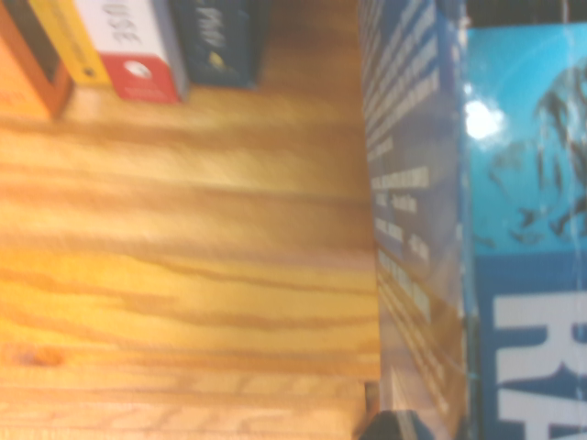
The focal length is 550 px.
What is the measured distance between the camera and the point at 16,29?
5.72 inches

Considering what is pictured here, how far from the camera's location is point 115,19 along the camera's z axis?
147mm

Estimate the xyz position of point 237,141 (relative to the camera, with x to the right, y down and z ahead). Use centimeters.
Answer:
(-1.8, -2.3, 17.7)

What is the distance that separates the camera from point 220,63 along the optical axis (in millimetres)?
170

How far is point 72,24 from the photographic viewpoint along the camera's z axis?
0.15 metres

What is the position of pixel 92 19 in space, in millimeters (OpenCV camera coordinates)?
(-54, -52, 149)

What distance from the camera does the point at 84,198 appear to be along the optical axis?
16.9 centimetres

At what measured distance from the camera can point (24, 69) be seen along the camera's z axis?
15.3cm

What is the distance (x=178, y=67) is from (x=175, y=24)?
14mm

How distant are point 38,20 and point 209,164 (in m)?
0.06

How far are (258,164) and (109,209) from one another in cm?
4.7

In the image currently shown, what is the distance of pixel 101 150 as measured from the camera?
172 millimetres

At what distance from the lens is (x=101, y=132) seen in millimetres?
173

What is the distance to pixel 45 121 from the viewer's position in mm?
172

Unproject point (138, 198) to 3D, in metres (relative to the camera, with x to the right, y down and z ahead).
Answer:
(-0.048, -0.005, 0.170)
